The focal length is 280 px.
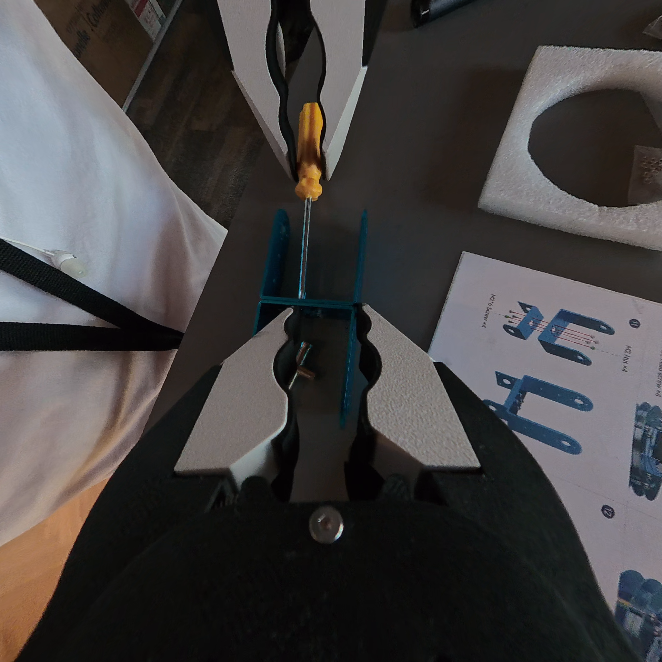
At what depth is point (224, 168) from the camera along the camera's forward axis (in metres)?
1.643

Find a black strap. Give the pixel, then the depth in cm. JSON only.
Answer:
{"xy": [76, 294], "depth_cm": 17.5}

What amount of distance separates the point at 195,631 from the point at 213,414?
4.4 cm

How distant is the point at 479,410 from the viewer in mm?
77

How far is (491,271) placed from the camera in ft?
0.551

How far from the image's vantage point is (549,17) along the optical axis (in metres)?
0.200

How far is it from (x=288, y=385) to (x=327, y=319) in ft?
0.156

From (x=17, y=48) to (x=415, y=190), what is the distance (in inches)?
10.31

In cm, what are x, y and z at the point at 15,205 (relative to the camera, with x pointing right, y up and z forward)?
(-18.1, 7.2, 16.0)

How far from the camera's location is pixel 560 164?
17.5 cm

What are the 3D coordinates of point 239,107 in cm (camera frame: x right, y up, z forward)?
(-57.1, 139.7, 173.2)

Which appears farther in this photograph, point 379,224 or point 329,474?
point 379,224

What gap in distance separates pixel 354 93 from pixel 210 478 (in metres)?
0.187

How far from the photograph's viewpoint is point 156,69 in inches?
77.71

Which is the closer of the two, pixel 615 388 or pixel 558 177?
pixel 615 388

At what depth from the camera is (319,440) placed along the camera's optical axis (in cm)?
16.2

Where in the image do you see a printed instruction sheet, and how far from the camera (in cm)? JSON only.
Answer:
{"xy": [537, 358], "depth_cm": 15.2}

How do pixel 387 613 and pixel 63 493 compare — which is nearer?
pixel 387 613

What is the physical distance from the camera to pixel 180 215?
257 millimetres
